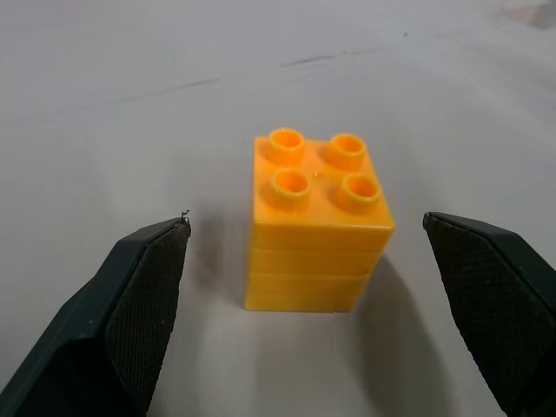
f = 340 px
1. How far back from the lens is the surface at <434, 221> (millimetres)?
97 mm.
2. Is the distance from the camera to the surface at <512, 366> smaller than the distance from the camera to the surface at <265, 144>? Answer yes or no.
Yes.
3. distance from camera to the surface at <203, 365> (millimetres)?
93 mm.
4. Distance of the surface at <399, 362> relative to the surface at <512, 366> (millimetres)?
39 mm.
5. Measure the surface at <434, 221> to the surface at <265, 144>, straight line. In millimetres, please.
53 mm.
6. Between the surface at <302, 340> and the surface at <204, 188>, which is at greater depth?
The surface at <204, 188>.
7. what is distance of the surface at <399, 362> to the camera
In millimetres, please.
99 mm.
